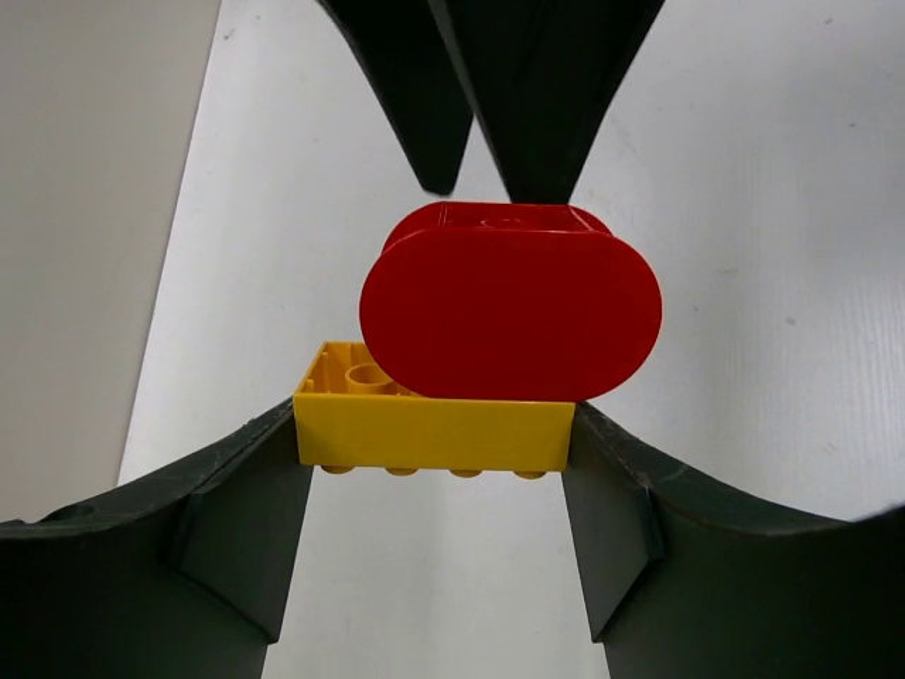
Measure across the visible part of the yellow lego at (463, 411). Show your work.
Actual span ≈ 6.3 cm
Edges: (294, 405), (571, 416)
Apparent span = √((571 − 294)² + (416 − 405)²) = 277 px
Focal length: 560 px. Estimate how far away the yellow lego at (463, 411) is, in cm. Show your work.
Distance = focal length × actual span ÷ apparent span = 560 × 6.3 ÷ 277 = 12.7 cm
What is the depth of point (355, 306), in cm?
49.2
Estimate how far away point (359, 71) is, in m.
0.557
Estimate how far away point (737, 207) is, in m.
0.403
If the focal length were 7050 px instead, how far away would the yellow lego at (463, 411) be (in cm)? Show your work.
Distance = focal length × actual span ÷ apparent span = 7050 × 6.3 ÷ 277 = 160.3 cm
